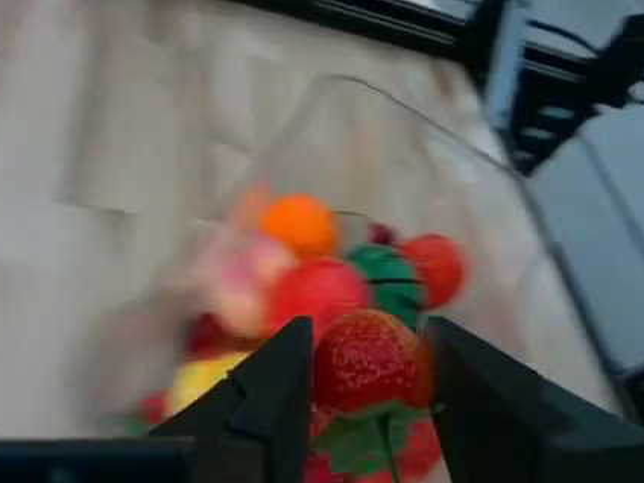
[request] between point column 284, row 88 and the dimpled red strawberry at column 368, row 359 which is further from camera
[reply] point column 284, row 88
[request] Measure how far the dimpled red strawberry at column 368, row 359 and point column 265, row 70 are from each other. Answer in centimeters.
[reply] about 41.2 cm
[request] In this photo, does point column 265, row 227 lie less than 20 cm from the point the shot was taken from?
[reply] no
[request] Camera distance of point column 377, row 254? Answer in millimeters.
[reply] about 298 mm
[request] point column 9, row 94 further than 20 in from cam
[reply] no
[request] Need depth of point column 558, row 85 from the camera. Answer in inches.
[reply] about 25.6 in
